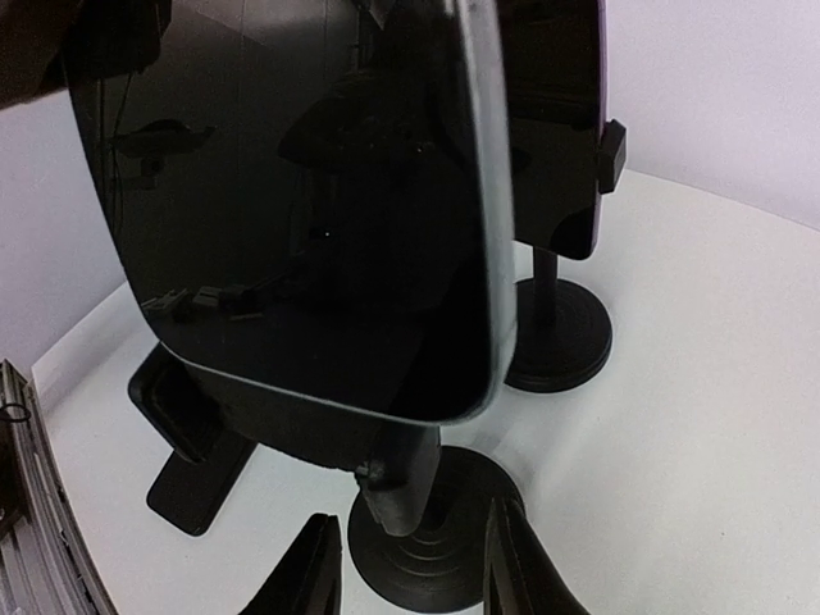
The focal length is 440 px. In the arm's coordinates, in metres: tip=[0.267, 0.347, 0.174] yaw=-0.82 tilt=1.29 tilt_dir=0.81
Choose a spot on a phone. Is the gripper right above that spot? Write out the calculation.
Phone: pixel (303, 176)
Going straight down, the gripper lands at: (398, 532)
Gap right in the image ≈ 0.007 m (measured in the arm's xy plane; from this camera angle, the point appears left of the landing spot)
Gap up in the image ≈ 0.014 m
Image right, in the arm's axes = (cos(yaw), sin(yaw)) = (cos(-0.82), sin(-0.82)) = (0.682, -0.731)
Image up, in the arm's axes = (-sin(yaw), cos(yaw)) = (0.731, 0.682)
Move = gap right × image right + gap up × image up = 0.007 × (0.682, -0.731) + 0.014 × (0.731, 0.682) = (0.015, 0.004) m
Target = tip + move = (0.267, 0.347) + (0.015, 0.004) = (0.282, 0.351) m
Distance to move = √(0.015² + 0.004²) = 0.016 m
Lined up (within 0.02 m)? 0.016 < 0.02, so yes
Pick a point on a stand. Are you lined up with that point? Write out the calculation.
Stand: pixel (565, 327)
Going straight down, the gripper lands at: (398, 532)
Gap right in the image ≈ 0.101 m
Gap up in the image ≈ 0.196 m
Image right, in the arm's axes = (cos(yaw), sin(yaw)) = (cos(-0.82), sin(-0.82)) = (0.682, -0.731)
Image up, in the arm's axes = (-sin(yaw), cos(yaw)) = (0.731, 0.682)
Move = gap right × image right + gap up × image up = 0.101 × (0.682, -0.731) + 0.196 × (0.731, 0.682) = (0.212, 0.060) m
Target = tip + move = (0.267, 0.347) + (0.212, 0.060) = (0.479, 0.407) m
Distance to move = √(0.212² + 0.060²) = 0.220 m
Lined up (within 0.02 m)? 0.220 ≥ 0.02, so no
